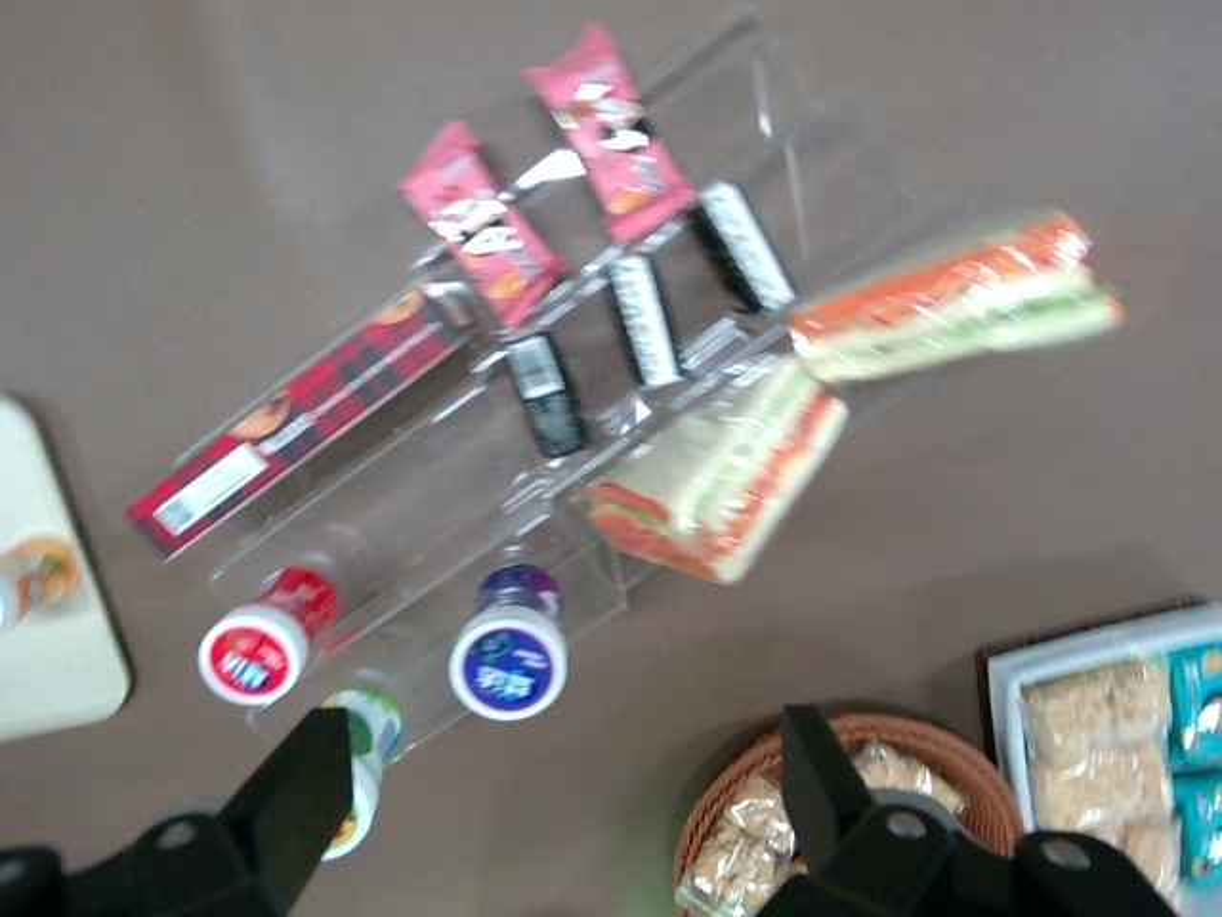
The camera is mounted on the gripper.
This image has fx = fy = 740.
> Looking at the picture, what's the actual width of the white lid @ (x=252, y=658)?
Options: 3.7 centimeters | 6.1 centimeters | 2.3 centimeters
6.1 centimeters
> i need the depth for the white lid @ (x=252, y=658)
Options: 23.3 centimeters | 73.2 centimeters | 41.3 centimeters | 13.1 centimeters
41.3 centimeters
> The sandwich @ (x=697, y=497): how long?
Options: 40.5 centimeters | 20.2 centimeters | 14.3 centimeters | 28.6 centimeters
14.3 centimeters
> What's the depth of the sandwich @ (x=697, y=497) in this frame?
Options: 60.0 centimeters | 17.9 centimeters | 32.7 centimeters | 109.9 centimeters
32.7 centimeters
